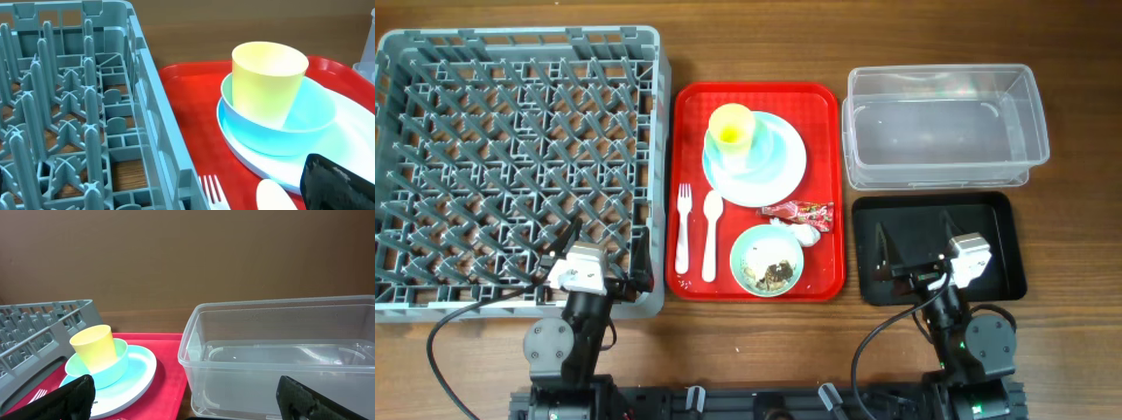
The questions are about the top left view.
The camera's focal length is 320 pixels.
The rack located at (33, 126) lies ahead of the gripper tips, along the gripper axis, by 0.16 metres.
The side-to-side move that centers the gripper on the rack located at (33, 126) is 0.11 metres left.
